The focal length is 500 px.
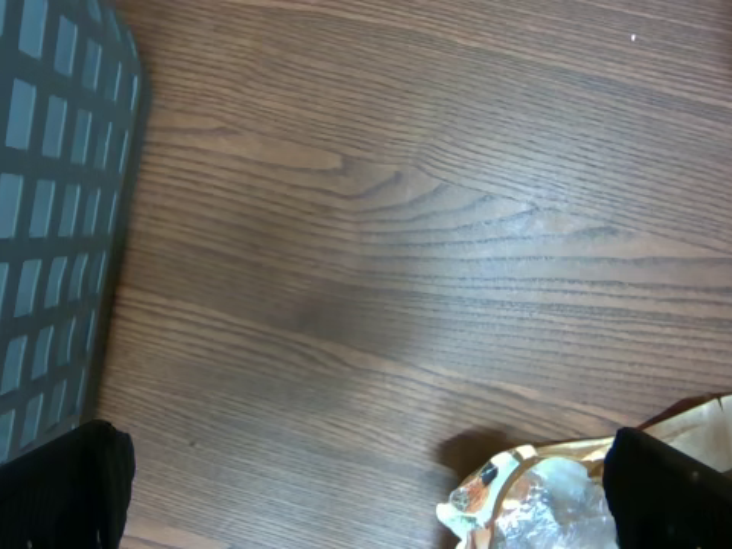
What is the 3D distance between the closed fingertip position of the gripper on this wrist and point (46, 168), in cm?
20.8

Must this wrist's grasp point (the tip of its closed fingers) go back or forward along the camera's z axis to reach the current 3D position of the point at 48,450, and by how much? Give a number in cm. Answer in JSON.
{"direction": "back", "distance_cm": 1.8}

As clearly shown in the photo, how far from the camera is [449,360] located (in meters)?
0.336

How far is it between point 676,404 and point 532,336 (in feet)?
0.352

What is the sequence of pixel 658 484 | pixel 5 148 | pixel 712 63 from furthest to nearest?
pixel 712 63
pixel 5 148
pixel 658 484

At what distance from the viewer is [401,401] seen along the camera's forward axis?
339 millimetres

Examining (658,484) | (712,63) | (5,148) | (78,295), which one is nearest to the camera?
(658,484)

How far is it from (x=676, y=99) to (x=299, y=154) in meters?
0.247

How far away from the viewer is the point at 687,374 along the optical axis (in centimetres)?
33.0

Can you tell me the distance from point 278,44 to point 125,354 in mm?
236

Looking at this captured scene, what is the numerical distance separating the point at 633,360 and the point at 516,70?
20.7 centimetres

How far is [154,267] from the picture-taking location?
13.35 inches

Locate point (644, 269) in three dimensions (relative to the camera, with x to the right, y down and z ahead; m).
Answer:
(0.184, -0.004, 0.326)

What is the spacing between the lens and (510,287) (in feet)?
1.085

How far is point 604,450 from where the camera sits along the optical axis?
0.333 m

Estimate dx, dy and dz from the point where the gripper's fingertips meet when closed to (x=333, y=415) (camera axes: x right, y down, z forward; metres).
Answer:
(-0.021, 0.063, 0.246)

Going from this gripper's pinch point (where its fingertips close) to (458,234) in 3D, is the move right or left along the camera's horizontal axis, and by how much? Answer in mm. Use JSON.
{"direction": "right", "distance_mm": 63}

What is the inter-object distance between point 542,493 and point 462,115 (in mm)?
250

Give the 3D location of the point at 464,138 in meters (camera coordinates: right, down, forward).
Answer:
(0.064, -0.089, 0.325)

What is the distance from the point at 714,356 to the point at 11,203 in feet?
1.338

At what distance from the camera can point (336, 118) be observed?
328mm

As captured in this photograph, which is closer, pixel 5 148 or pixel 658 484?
pixel 658 484

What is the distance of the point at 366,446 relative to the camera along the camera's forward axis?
0.342 meters

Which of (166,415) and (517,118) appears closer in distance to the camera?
(517,118)

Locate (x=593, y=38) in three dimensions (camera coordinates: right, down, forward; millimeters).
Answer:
(147, -152, 318)

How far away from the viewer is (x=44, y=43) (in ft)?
0.672

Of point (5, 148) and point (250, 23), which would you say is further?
point (250, 23)
